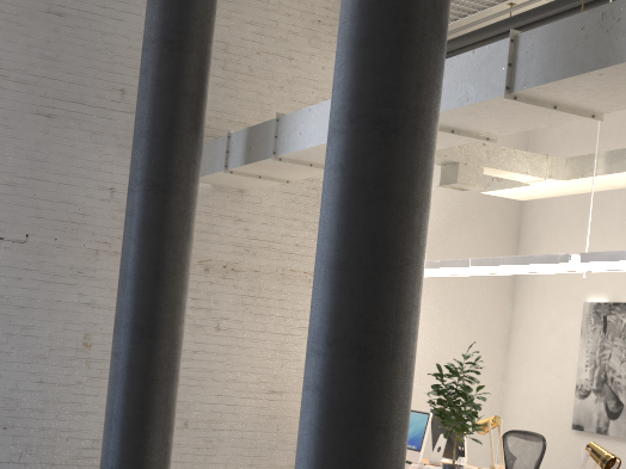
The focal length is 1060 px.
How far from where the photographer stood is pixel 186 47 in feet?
25.7

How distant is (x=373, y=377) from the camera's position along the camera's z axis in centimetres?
485

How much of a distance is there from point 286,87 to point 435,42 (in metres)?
4.79

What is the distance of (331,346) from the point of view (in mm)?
4906

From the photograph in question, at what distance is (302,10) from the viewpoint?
32.6ft

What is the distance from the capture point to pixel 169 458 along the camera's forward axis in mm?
7670

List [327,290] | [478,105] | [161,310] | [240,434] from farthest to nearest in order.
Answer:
[240,434] > [161,310] > [478,105] > [327,290]

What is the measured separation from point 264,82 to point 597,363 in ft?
12.9

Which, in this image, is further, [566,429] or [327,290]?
[566,429]

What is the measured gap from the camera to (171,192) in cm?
771

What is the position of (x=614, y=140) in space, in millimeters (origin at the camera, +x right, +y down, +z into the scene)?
(2748, -848, 9992)

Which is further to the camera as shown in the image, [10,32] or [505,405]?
[505,405]

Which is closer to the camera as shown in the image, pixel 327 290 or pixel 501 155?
pixel 327 290

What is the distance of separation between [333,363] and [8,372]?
4.44 metres

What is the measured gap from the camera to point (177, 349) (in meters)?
7.72

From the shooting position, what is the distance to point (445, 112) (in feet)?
19.5

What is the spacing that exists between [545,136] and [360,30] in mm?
6155

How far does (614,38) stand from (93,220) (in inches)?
204

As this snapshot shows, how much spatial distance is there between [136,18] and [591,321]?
4.87m

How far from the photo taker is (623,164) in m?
7.68

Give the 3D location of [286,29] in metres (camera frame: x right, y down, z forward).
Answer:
(-0.25, -1.86, 9.84)

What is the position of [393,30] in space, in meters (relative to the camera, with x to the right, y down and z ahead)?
(0.37, -0.93, 5.02)

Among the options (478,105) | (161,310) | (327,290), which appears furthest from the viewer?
(161,310)
